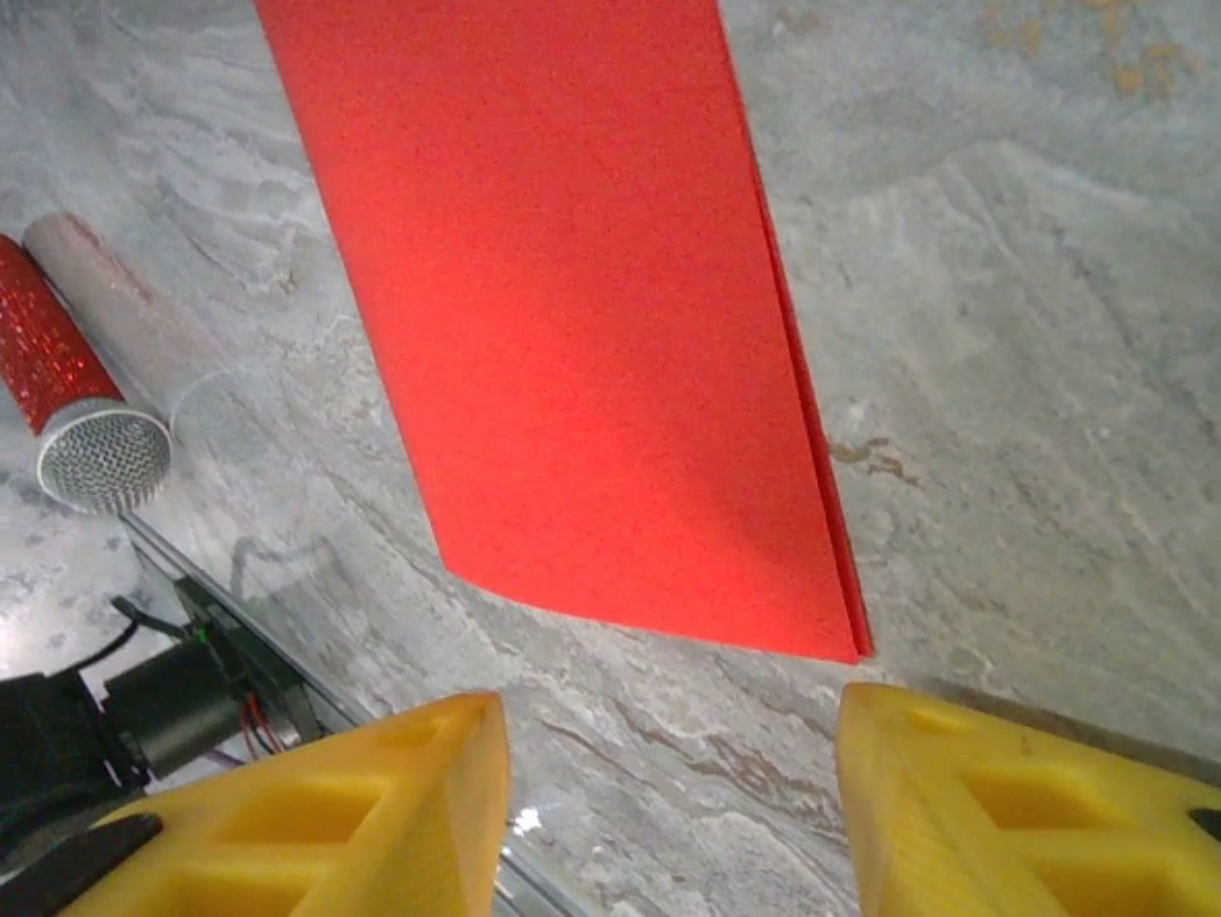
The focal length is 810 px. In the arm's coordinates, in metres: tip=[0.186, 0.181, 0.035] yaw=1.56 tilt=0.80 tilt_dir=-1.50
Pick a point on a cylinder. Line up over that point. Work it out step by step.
Cylinder: pixel (65, 369)
Going straight down, the gripper lands at: (799, 623)
Error right in the picture: about -0.396 m
Error up in the picture: about -0.077 m, ignoring height (the point only appears above the landing spot because of the viewpoint)
Picture right, in the arm's axes = (cos(yaw), sin(yaw)) = (cos(1.56), sin(1.56)) = (0.011, 1.000)
Picture up, in the arm's axes = (-sin(yaw), cos(yaw)) = (-1.000, 0.011)
Move = error right * picture right + error up * picture up = -0.396 * (0.011, 1.000) + (-0.077) * (-1.000, 0.011) = (0.073, -0.397) m
Target = tip + move = (0.186, 0.181) + (0.073, -0.397) = (0.259, -0.216) m
Distance to move = sqrt(0.073^2 + (-0.397)^2) = 0.404 m
Lined up already (within 0.02 m)? 0.404 >= 0.02, so no
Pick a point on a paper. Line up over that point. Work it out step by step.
Paper: pixel (551, 276)
Going straight down, the gripper lands at: (799, 623)
Error right in the picture: about -0.043 m
Error up in the picture: about 0.039 m
Picture right, in the arm's axes = (cos(yaw), sin(yaw)) = (cos(1.56), sin(1.56)) = (0.011, 1.000)
Picture up, in the arm's axes = (-sin(yaw), cos(yaw)) = (-1.000, 0.011)
Move = error right * picture right + error up * picture up = -0.043 * (0.011, 1.000) + 0.039 * (-1.000, 0.011) = (-0.039, -0.043) m
Target = tip + move = (0.186, 0.181) + (-0.039, -0.043) = (0.147, 0.138) m
Distance to move = sqrt((-0.039)^2 + (-0.043)^2) = 0.058 m
Lined up already (within 0.02 m)? 0.058 >= 0.02, so no
